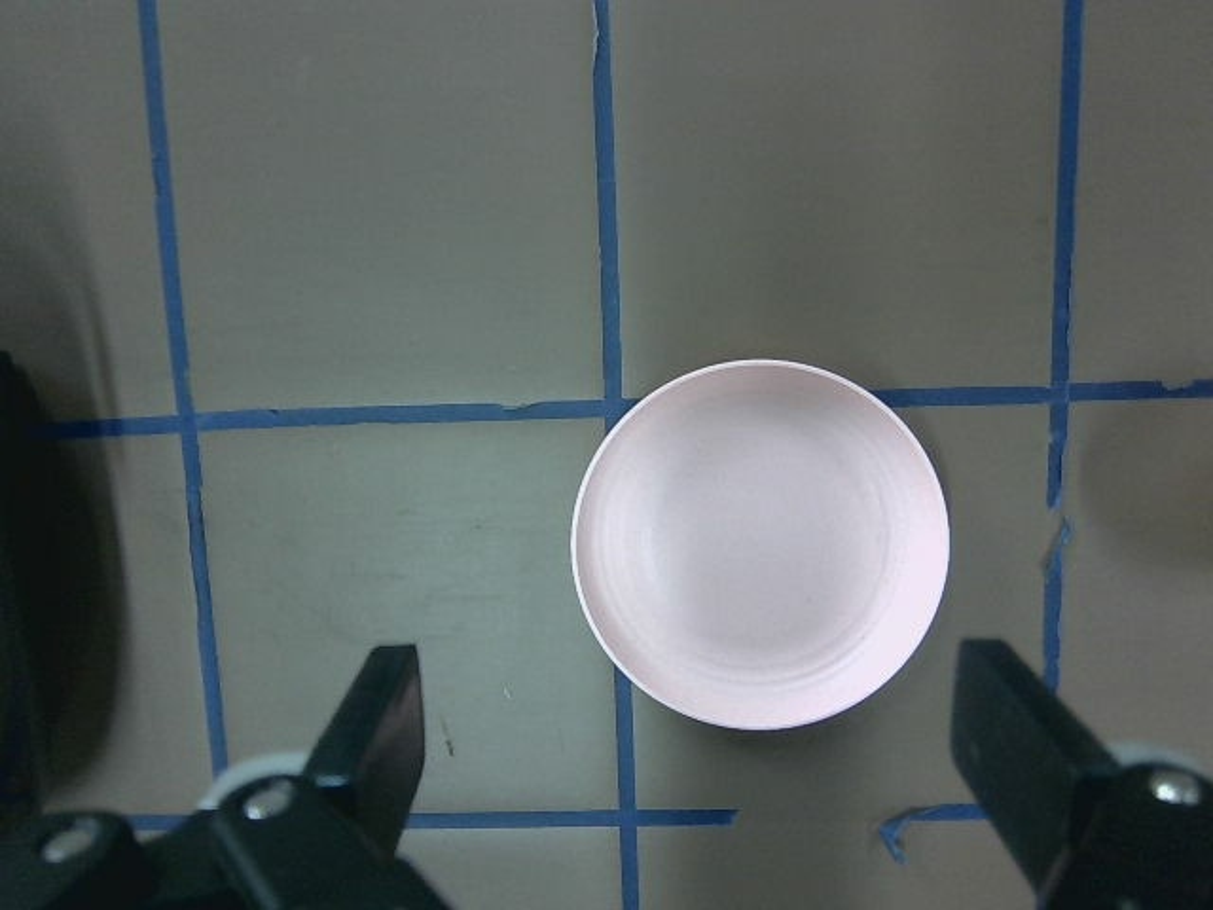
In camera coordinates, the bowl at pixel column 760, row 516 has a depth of 487 millimetres.
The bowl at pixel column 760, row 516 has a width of 197 millimetres.
